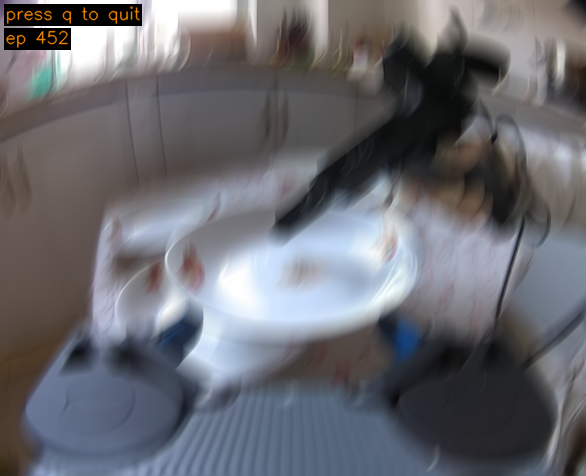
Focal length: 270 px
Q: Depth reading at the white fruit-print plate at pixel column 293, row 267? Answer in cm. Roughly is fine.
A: Approximately 19 cm.
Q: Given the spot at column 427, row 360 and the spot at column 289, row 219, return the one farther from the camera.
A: The spot at column 289, row 219.
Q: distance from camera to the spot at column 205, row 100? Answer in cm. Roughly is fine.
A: Approximately 68 cm.
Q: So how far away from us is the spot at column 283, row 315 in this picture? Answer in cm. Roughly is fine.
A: Approximately 16 cm.
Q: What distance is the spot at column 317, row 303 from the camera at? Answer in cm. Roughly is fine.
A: Approximately 16 cm.
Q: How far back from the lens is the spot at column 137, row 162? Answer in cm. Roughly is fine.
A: Approximately 65 cm.
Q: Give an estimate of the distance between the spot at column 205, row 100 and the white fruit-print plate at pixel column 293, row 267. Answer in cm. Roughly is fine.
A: Approximately 70 cm.
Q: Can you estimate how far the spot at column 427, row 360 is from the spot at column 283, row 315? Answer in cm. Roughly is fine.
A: Approximately 10 cm.
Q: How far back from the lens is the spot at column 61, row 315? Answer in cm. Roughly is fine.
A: Approximately 66 cm.
